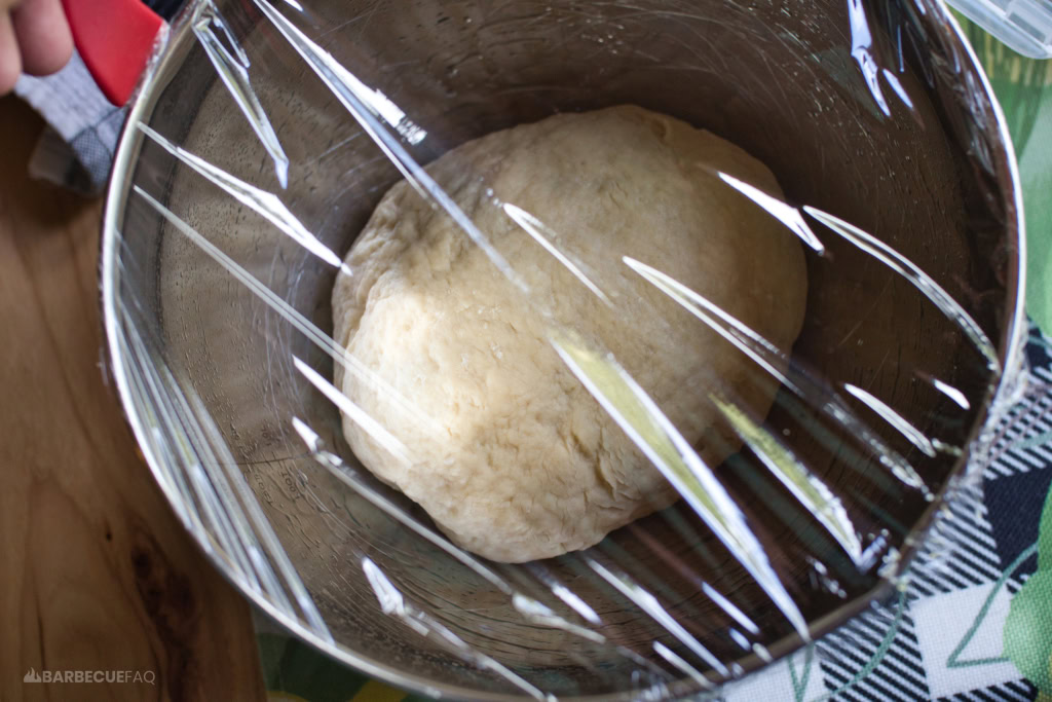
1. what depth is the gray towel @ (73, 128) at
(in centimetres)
29.8 centimetres.
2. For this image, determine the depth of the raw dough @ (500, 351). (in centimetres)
28.9 centimetres.
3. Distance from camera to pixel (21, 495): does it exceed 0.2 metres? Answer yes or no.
Yes.
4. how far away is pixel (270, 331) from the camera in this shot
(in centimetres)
29.3 centimetres.
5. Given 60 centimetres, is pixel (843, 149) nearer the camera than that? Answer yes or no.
Yes.
